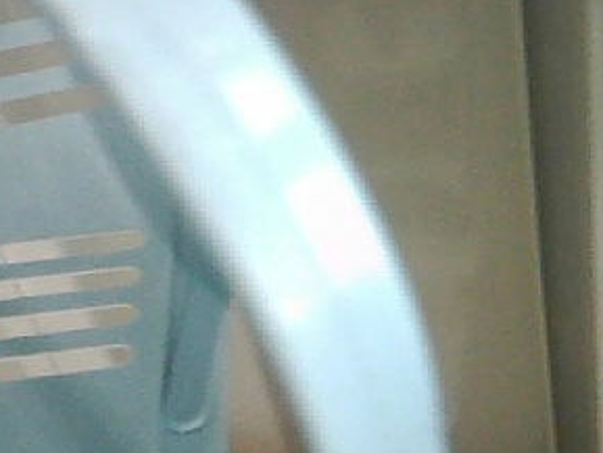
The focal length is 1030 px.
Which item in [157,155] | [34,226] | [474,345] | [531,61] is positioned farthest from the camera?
[474,345]

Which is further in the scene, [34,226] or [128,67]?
[34,226]

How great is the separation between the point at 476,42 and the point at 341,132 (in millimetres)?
74

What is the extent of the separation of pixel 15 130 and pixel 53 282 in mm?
49

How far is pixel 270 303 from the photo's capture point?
3.15 inches

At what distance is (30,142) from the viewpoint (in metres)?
0.33

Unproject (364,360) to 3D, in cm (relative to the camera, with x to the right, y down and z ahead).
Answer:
(0.5, 1.1, 8.4)

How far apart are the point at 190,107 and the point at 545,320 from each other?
1.506ft

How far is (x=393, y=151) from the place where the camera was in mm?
478

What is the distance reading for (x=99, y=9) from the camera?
3.17 inches

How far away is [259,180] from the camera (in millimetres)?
81

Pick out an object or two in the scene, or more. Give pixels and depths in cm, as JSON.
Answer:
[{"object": "flat strap handle", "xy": [307, 251], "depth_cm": 8.1}]

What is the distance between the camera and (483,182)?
0.48 metres

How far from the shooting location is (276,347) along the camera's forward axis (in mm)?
81

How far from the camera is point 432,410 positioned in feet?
0.29

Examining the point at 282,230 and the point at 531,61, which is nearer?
the point at 282,230

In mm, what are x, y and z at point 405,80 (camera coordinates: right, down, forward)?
(46, -64, 456)
